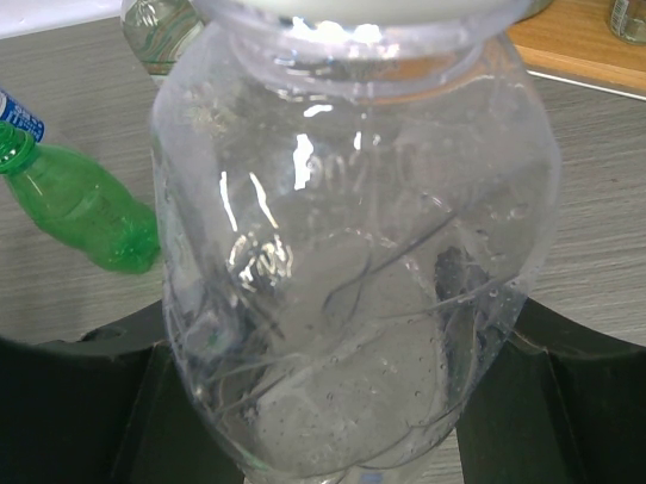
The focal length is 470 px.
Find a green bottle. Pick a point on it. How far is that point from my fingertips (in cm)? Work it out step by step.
Where the fingertips would meet: pixel (355, 253), depth ≈ 14.9 cm
Green bottle: pixel (72, 198), depth ≈ 30.5 cm
Forward = object depth - fingertip depth = 30.5 - 14.9 = 15.6 cm
Right of the fingertips ≈ -19.0 cm
Down from the fingertips ≈ -1.7 cm
Total distance = sqrt(forward^2 + right^2 + down^2) = sqrt(15.6^2 + (-19.0)^2 + (-1.7)^2) = 24.6 cm
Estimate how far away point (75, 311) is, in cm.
38.2
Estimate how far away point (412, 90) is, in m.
0.483
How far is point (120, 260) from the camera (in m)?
0.364
